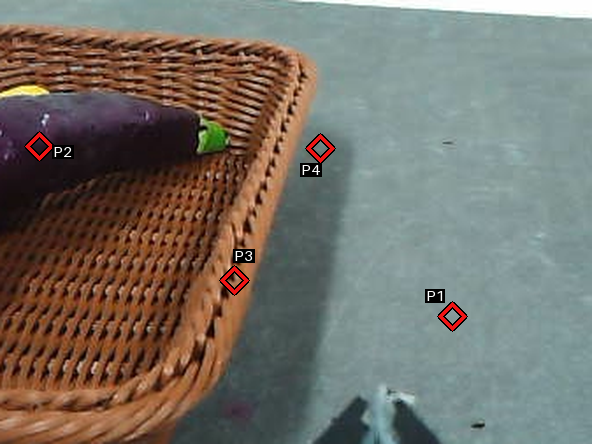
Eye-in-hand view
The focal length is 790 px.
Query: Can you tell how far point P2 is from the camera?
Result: about 311mm
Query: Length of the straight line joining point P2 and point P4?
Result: about 186mm
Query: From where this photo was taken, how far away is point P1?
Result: about 328mm
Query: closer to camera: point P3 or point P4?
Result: point P3
